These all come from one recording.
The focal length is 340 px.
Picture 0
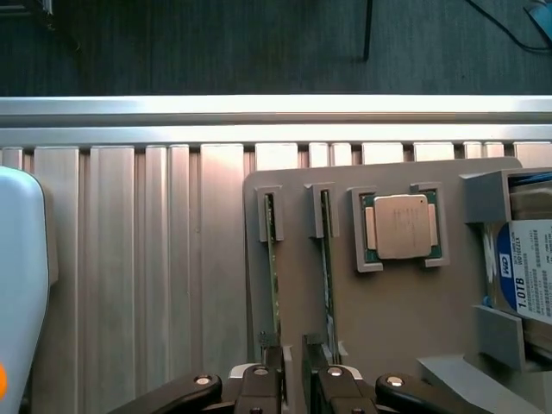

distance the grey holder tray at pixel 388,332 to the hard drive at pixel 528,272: 95 mm
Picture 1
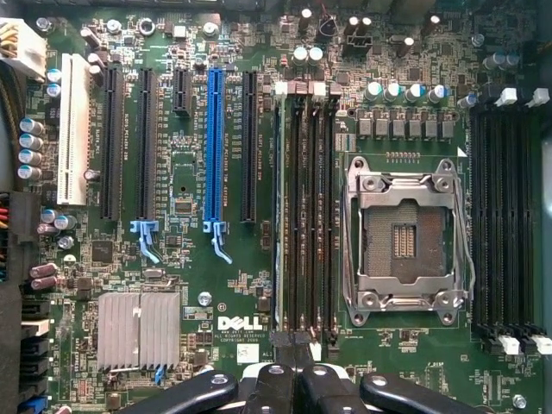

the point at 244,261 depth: 208 mm
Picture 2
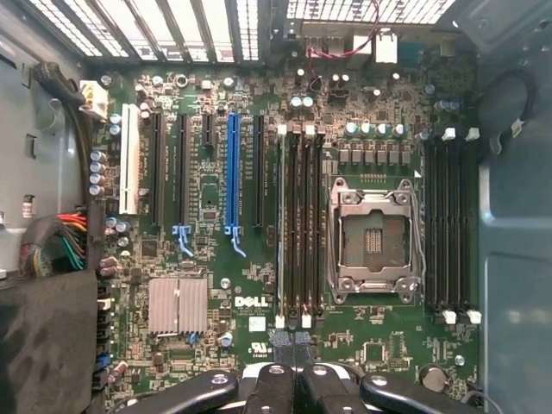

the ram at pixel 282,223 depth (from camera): 276 mm
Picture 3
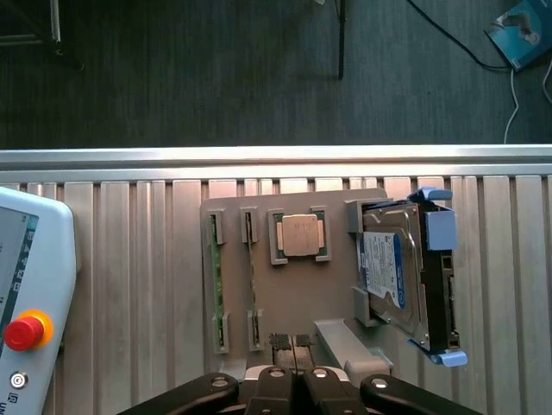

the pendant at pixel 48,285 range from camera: 328 mm
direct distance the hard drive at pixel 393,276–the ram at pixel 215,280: 173 mm
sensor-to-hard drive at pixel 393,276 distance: 277 mm
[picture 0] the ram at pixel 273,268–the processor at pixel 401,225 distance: 91 mm
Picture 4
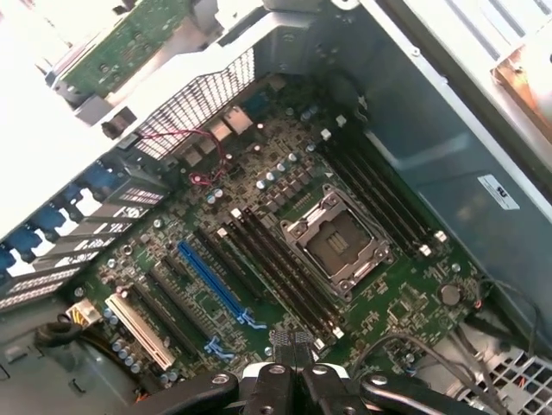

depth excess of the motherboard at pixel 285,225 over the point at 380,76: 89 mm
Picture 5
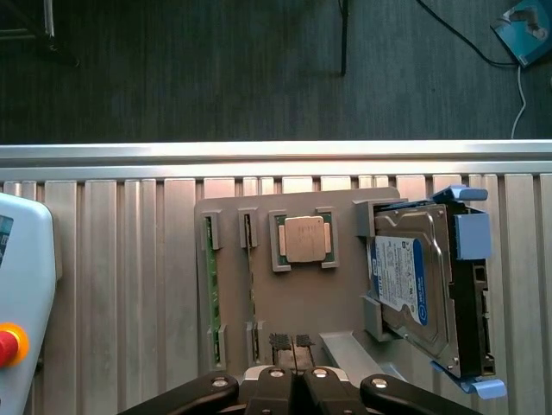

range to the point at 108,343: 334 mm
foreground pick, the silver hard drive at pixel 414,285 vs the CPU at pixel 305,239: The silver hard drive
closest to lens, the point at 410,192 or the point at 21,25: The point at 410,192
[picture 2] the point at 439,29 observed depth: 259 mm
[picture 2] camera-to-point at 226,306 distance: 278 mm
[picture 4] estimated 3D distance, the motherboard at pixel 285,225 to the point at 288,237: 14 mm
